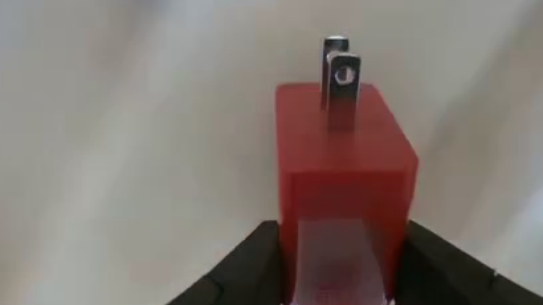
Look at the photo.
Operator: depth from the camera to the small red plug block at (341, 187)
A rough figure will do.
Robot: about 83 mm
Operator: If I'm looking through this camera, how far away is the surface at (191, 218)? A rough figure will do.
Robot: about 146 mm
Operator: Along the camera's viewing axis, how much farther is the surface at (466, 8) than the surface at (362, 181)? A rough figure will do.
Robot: about 41 mm
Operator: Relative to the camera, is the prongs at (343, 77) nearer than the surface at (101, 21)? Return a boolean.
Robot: true
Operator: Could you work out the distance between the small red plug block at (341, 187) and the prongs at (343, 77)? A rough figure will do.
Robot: about 25 mm
